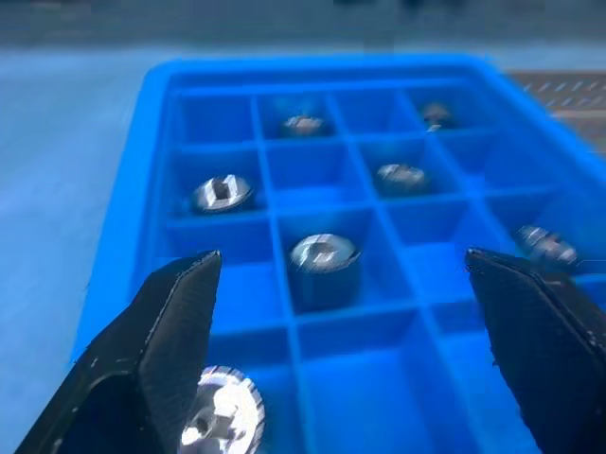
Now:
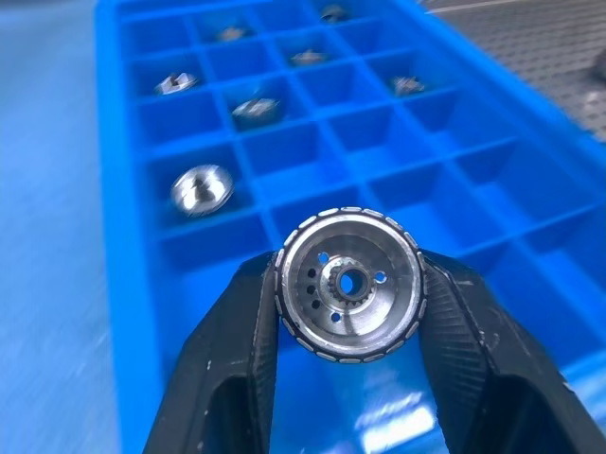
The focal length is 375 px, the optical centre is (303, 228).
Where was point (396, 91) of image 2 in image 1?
[528, 253]
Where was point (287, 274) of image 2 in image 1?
moved
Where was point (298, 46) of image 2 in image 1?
[388, 155]
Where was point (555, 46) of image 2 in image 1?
out of view
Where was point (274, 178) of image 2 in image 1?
[336, 365]
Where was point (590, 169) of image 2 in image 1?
out of view
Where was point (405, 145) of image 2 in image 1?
hidden
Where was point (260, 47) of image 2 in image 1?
[340, 152]
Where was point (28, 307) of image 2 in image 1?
out of view
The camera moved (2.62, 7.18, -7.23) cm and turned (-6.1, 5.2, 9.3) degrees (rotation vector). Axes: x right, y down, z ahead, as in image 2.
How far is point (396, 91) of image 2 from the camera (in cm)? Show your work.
Match in image 1: (528, 253)
Lens distortion: small
With the camera's turn undone = (528, 253) rotated by (6.1, -5.2, -9.3) degrees = (483, 181)
Disparity in y = 181 − 91 = 90 px
Pixels from centre = 181 − 228 = -47 px
Depth = (focal length × move down − pixels from centre × move ahead) ÷ disparity = (375 × 7.18 − (-47) × (-7.23)) ÷ 90 = (2692.5 − 339.81) ÷ 90 = 2352.69 ÷ 90 = 26.1 cm
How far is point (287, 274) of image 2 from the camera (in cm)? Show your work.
Match in image 1: it moved, so can't triangulate
Depth by eye ≈ 9.1 cm
